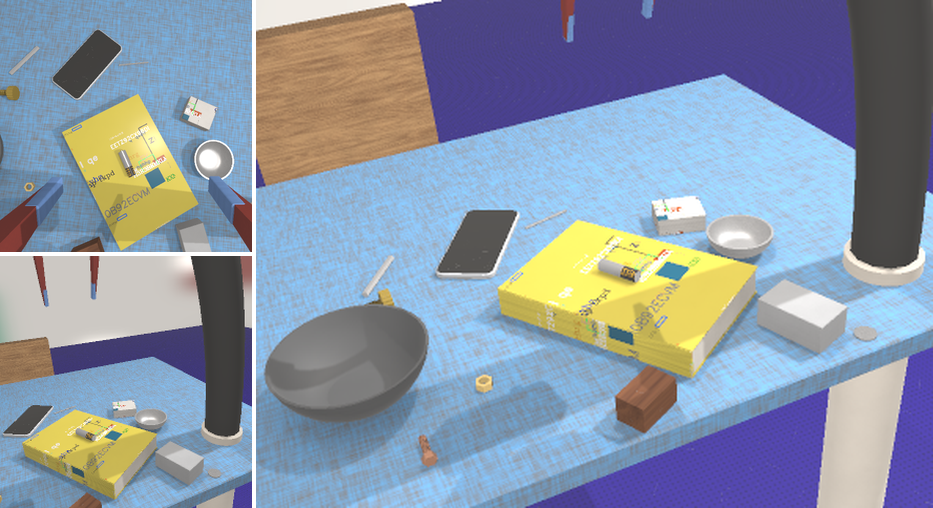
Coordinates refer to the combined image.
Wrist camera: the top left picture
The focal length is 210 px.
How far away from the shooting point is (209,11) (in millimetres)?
478

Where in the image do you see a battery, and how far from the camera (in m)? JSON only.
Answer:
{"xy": [126, 163], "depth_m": 0.381}

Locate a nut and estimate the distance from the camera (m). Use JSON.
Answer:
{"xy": [27, 186], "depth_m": 0.422}

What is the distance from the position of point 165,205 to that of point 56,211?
21.5 cm

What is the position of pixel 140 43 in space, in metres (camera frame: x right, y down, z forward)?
(0.035, -0.187, 0.468)

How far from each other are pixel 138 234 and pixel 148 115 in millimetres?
222

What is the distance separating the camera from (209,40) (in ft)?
1.535

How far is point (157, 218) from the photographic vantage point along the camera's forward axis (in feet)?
1.245

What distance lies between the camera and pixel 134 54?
0.464 m

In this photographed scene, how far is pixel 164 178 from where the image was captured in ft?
1.279

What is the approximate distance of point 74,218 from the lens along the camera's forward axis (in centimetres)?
41.6

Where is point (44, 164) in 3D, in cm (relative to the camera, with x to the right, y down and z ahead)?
(-16.4, 7.9, 43.1)

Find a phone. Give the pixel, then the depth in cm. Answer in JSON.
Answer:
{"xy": [87, 64], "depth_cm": 45.3}

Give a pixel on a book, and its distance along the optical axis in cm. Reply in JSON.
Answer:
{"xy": [111, 180], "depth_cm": 39.1}

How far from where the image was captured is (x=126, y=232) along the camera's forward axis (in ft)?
1.237

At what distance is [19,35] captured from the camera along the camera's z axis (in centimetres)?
47.3

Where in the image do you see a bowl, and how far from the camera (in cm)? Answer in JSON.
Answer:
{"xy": [214, 159], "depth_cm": 42.4}

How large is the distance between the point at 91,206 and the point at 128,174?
0.357ft

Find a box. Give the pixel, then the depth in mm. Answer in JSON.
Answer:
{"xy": [198, 113], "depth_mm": 418}

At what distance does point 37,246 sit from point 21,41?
1.394ft
